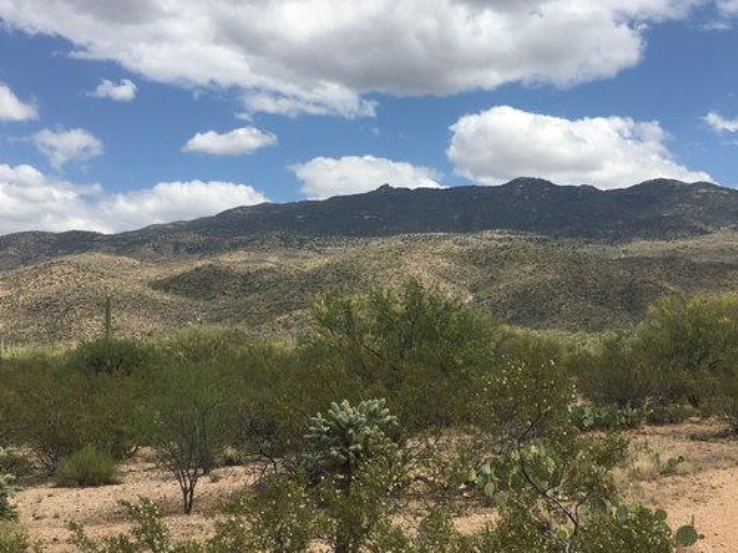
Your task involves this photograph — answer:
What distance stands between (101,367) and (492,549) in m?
27.8

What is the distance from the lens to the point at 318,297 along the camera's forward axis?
2348 cm

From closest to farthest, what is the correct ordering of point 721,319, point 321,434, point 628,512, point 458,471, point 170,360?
point 458,471, point 628,512, point 321,434, point 170,360, point 721,319

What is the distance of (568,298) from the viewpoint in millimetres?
75455

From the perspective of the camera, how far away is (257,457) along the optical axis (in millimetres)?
16207

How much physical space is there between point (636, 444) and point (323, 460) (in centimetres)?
1191

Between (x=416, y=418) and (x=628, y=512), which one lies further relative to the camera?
(x=416, y=418)

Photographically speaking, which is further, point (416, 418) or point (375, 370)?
point (375, 370)

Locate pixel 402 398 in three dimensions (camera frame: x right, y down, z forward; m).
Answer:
(0.68, 2.51, 14.34)

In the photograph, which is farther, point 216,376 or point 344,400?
point 216,376

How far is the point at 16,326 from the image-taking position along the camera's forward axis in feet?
257

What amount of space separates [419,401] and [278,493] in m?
8.57

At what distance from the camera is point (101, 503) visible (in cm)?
1504

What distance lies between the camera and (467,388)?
15208 mm

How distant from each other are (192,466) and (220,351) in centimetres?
1619

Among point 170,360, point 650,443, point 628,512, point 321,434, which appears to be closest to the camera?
point 628,512

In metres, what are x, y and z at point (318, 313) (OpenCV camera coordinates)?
(-1.54, 1.16, 21.74)

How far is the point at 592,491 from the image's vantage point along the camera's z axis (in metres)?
8.24

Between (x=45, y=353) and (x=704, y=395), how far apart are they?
38.8 meters

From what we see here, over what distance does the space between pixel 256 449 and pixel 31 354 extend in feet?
114

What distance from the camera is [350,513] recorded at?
18.7 ft

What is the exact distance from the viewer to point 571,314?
71.9 m

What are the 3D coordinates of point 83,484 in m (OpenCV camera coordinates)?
(-7.27, 5.33, 18.15)
